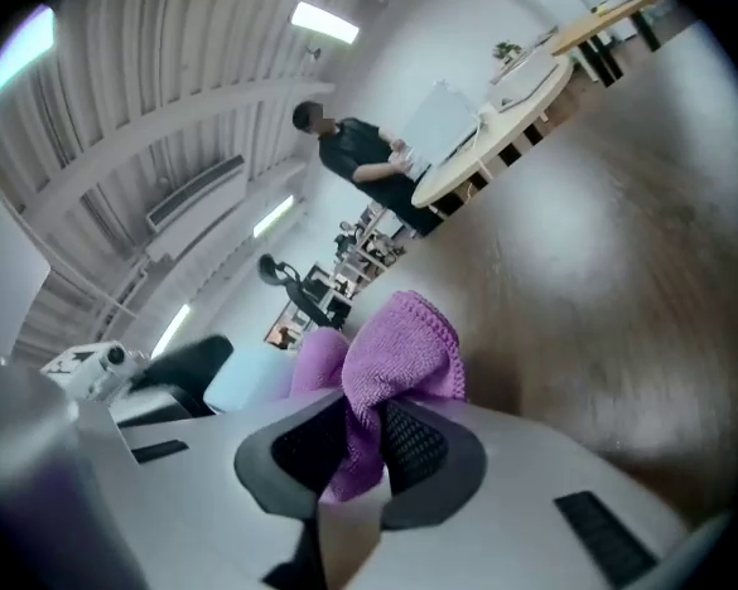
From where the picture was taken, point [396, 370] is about 0.08 m away.
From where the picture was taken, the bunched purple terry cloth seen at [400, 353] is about 0.08 m away.
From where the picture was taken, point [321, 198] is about 4.00 m away.
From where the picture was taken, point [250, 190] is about 2.56 m away.
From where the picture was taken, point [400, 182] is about 1.12 m away.
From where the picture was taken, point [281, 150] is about 2.79 m away.
